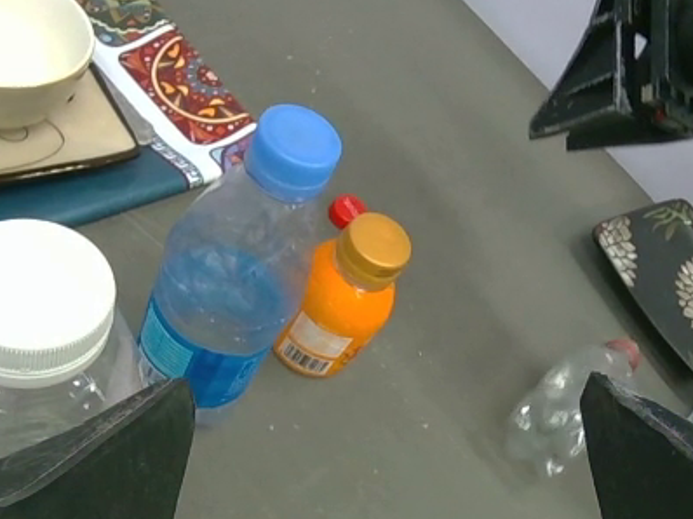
Which would a lidar pulse from the camera bounce back from later: the red cap seen at 349,201 or the white cap seen at 25,286? Answer: The red cap
If the image were flipped only top to bottom, which side of the blue cap seen at 295,148 would the white cap seen at 25,286 be on, right or left? Answer: Left
Would the white cap seen at 25,286 need a longer hook than the blue cap seen at 295,148 to pull it in to the camera? Answer: No
A hand sweeping in sideways from the right side of the frame would come level with which one first, the red cap seen at 349,201 or the white cap seen at 25,286? Answer: The red cap
In 'the blue cap seen at 295,148 is ___ the camera than the red cap seen at 349,201', which phrase, farther from or closer to, would make the sentence wrong? Answer: Farther from
